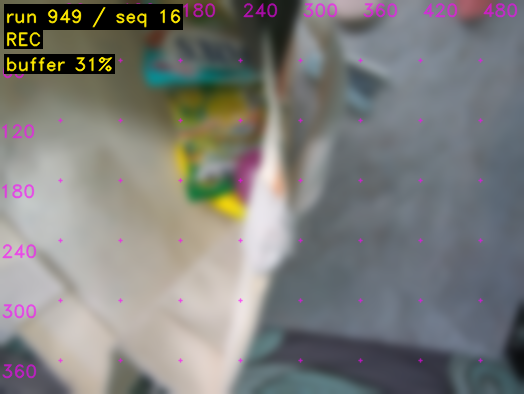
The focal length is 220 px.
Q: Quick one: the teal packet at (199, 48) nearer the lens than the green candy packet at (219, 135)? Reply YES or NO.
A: YES
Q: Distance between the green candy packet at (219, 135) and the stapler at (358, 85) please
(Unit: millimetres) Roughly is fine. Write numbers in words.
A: one hundred eighty-six millimetres
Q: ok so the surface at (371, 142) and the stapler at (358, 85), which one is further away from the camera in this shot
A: the surface at (371, 142)
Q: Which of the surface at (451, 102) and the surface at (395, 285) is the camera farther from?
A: the surface at (395, 285)
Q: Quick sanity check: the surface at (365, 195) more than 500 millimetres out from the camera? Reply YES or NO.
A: NO
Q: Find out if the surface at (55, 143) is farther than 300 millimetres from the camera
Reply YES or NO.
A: NO
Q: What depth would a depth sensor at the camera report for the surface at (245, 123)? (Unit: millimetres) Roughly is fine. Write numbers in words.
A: two hundred sixty-five millimetres
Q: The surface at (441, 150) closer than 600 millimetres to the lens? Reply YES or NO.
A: YES
